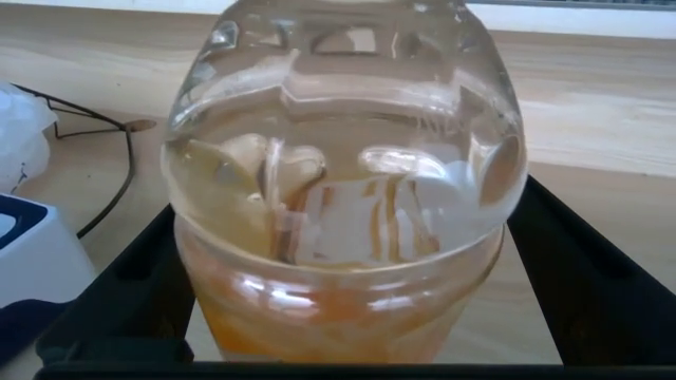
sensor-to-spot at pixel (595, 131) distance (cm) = 37
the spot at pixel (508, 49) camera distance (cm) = 34
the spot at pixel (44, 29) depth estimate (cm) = 50
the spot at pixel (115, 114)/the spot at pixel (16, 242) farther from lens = spot at pixel (115, 114)
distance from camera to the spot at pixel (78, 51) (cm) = 51
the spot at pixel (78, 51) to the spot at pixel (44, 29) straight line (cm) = 6
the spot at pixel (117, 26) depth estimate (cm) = 46
